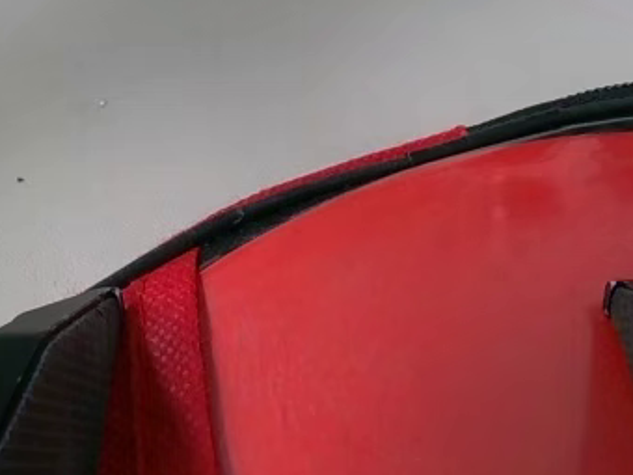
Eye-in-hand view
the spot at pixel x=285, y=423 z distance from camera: 9.5 centimeters.
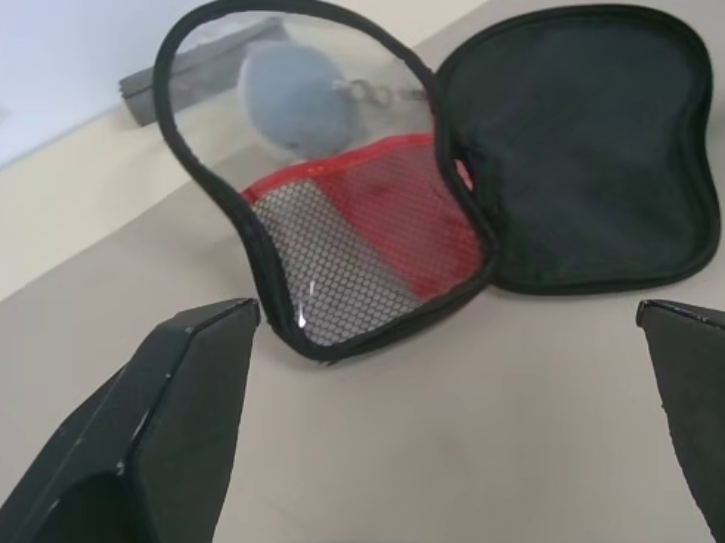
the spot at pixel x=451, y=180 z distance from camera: 30.0 centimeters.
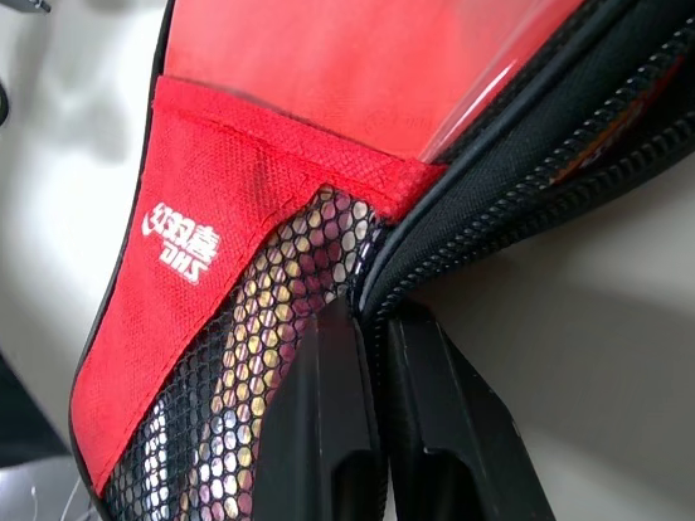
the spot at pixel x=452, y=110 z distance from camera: 8.6 centimeters.
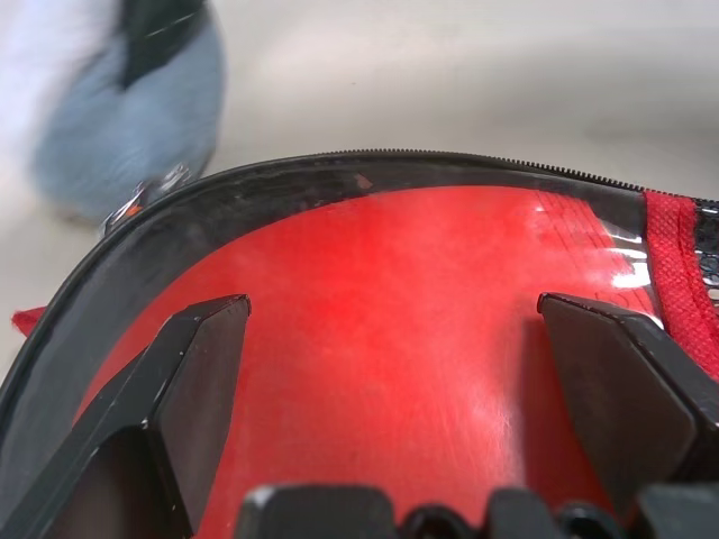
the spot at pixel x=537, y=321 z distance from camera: 10.4 centimeters.
